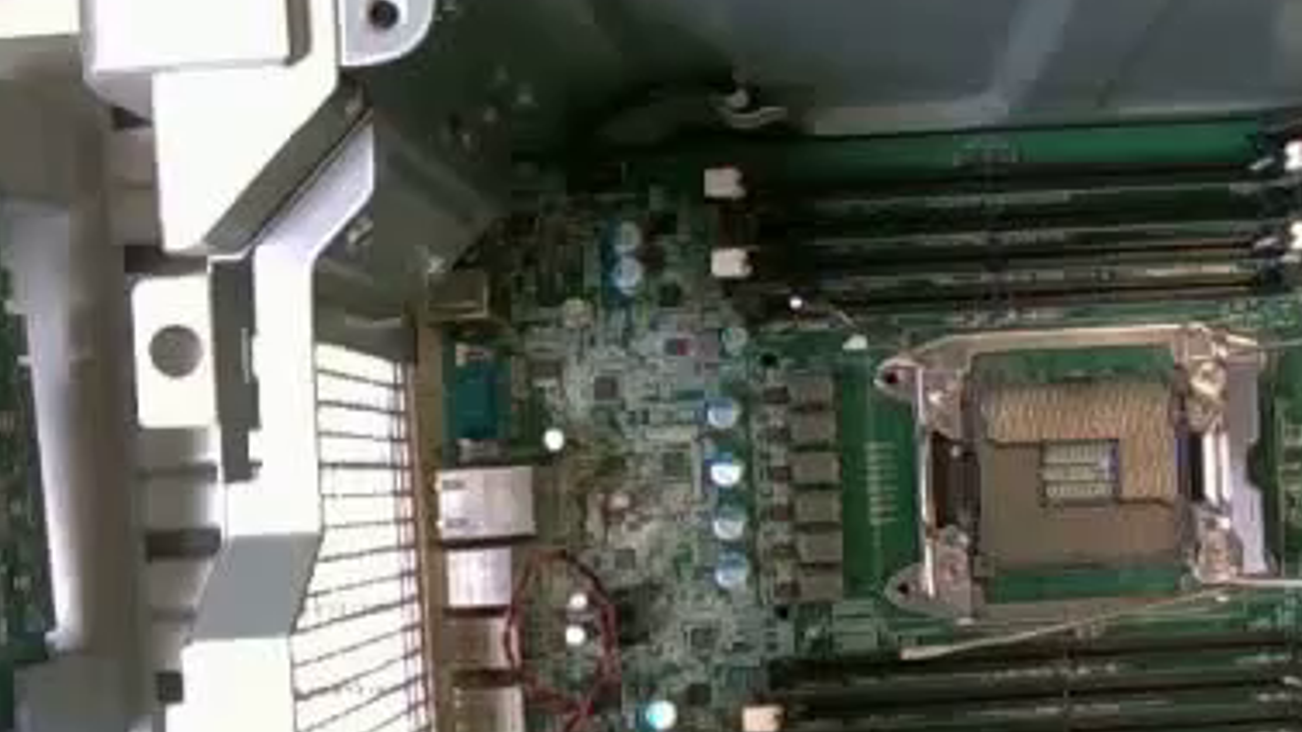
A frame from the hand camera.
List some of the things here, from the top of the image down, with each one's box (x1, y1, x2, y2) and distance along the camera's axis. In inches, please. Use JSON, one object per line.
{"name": "black RAM slot", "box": [749, 159, 1281, 204], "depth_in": 14.0}
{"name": "black RAM slot", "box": [760, 200, 1292, 252], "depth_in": 14.0}
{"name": "black RAM slot", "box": [760, 235, 1285, 297], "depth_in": 14.0}
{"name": "black RAM slot", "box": [812, 266, 1292, 314], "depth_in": 14.0}

